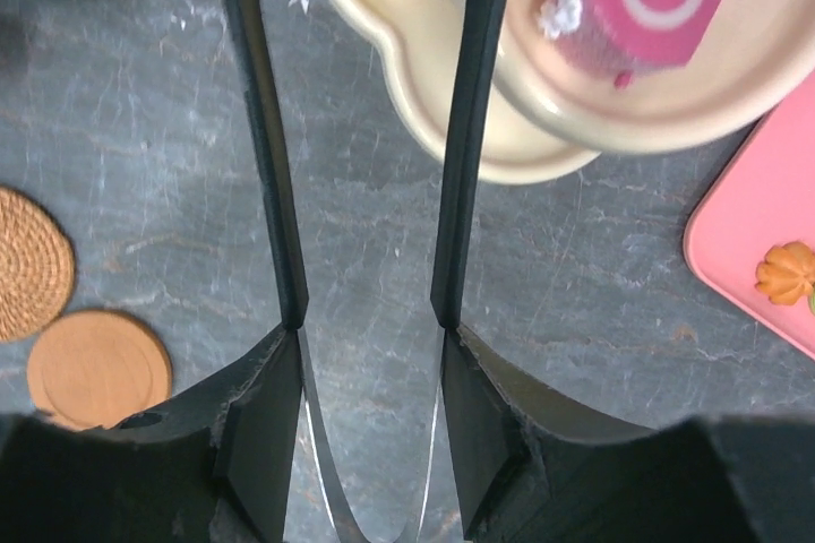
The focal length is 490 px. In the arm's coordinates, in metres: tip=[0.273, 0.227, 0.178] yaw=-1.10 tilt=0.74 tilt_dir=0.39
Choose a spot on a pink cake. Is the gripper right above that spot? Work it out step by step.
Pink cake: pixel (622, 39)
Going straight down, the gripper lands at: (357, 260)
Error right in the picture ≈ 0.080 m
Error up in the picture ≈ 0.089 m
Picture right, in the arm's axes = (cos(yaw), sin(yaw)) = (cos(-1.10), sin(-1.10)) = (0.454, -0.891)
Picture up, in the arm's axes = (-sin(yaw), cos(yaw)) = (0.891, 0.454)
Move = error right * picture right + error up * picture up = 0.080 * (0.454, -0.891) + 0.089 * (0.891, 0.454) = (0.116, -0.031) m
New position = tip + move = (0.273, 0.227) + (0.116, -0.031) = (0.389, 0.196) m
Distance to move = sqrt(0.116^2 + (-0.031)^2) = 0.120 m
Lined up (within 0.02 m)? 0.120 >= 0.02, so no
